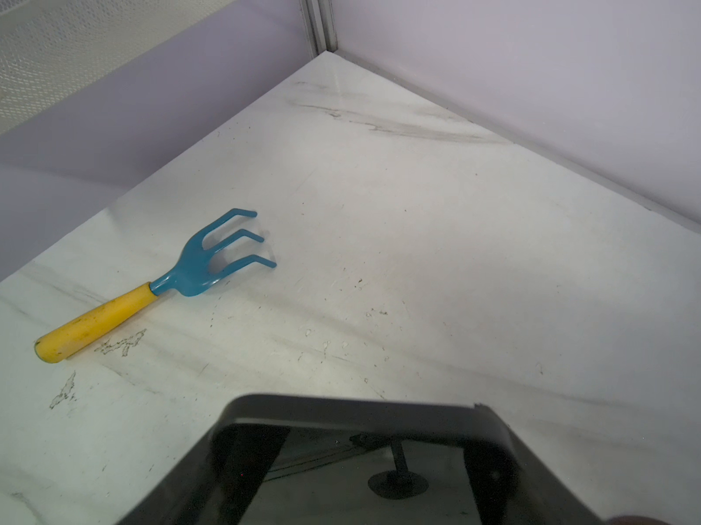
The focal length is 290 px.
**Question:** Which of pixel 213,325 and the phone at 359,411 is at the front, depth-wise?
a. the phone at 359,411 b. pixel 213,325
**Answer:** a. the phone at 359,411

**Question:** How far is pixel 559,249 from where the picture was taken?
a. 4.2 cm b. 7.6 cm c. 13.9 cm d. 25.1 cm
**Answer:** d. 25.1 cm

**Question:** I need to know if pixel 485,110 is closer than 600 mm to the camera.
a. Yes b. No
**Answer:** a. Yes

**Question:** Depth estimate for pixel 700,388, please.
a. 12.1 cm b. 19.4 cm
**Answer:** b. 19.4 cm

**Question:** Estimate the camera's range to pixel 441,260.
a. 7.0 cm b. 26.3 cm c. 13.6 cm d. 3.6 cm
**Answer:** b. 26.3 cm

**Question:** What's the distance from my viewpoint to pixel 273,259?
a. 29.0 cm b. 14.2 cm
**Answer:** a. 29.0 cm

